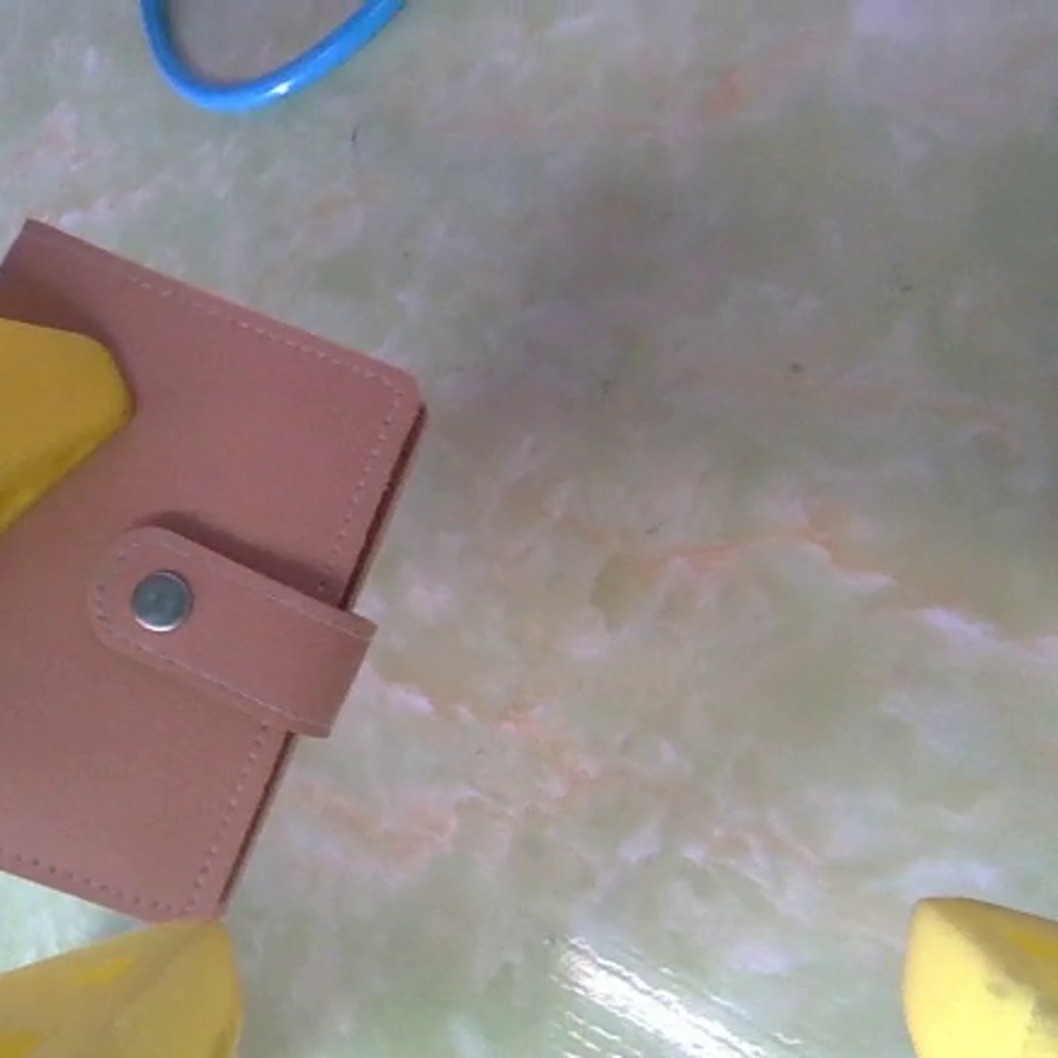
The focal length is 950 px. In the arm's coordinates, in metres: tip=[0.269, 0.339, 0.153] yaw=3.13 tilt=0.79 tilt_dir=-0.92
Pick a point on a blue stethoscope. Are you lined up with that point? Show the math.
Blue stethoscope: at (217, 95)
Spot straight below the gripper: (897, 827)
Gap right in the image ≈ -0.216 m
Gap up in the image ≈ 0.259 m
Image right, in the arm's axes = (cos(yaw), sin(yaw)) = (cos(3.13), sin(3.13)) = (-1.000, 0.012)
Image up, in the arm's axes = (-sin(yaw), cos(yaw)) = (-0.012, -1.000)
Move = gap right · image right + gap up · image up = -0.216 · (-1.000, 0.012) + 0.259 · (-0.012, -1.000) = (0.213, -0.262) m
Goal = tip + move = (0.269, 0.339) + (0.213, -0.262) = (0.482, 0.077) m
Length of the move = √(0.213² + (-0.262)²) = 0.338 m
Lined up (within 0.02 m)? 0.338 ≥ 0.02, so no
